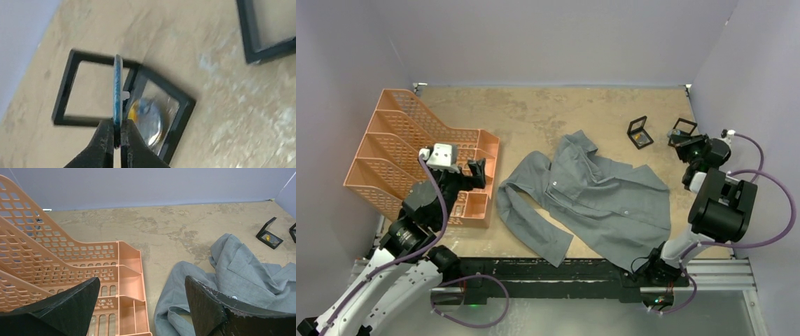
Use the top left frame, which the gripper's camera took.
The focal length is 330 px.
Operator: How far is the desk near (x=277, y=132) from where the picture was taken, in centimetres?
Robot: 20.0
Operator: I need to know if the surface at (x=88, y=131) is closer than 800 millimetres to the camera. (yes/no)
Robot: yes
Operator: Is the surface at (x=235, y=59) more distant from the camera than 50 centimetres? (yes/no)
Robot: no
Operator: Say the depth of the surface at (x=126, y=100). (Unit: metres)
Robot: 0.305
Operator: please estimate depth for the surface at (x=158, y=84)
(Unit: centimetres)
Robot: 27.2
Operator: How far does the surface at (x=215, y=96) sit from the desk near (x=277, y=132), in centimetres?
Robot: 5.2
